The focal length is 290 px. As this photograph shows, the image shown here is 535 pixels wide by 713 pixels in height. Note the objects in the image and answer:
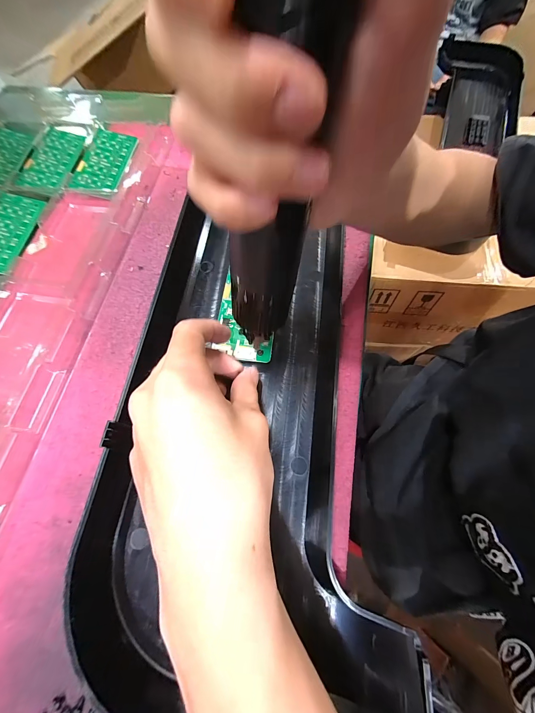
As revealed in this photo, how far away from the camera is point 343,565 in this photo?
0.179 meters

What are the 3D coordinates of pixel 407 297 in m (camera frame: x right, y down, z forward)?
(0.289, -0.121, 0.592)

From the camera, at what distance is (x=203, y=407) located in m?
0.129

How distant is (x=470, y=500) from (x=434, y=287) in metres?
0.421

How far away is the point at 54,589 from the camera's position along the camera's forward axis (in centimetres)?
17.9

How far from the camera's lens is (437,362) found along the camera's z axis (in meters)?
0.389

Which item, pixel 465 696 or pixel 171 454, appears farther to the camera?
pixel 465 696

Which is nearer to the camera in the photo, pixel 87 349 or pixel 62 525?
pixel 62 525

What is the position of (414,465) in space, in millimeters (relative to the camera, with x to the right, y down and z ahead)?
(178, 133, 348)

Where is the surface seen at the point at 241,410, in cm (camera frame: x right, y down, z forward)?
(-1.4, 3.0, 15.8)

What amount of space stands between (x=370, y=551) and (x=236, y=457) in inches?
13.73

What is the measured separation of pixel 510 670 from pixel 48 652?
0.309m

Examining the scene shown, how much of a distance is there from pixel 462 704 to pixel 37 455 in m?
0.986

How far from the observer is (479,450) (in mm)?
268

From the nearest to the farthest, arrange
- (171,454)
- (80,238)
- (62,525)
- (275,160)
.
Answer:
(275,160), (171,454), (62,525), (80,238)

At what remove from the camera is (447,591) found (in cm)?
32.9

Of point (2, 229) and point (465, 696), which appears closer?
point (2, 229)

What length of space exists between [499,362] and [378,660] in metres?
0.245

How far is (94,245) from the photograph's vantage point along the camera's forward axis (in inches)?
11.18

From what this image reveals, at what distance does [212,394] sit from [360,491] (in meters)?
0.334

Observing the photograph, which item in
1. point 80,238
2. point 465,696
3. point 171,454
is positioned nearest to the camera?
point 171,454

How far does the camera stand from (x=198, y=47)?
6.9cm

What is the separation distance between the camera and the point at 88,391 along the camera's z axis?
0.755 ft
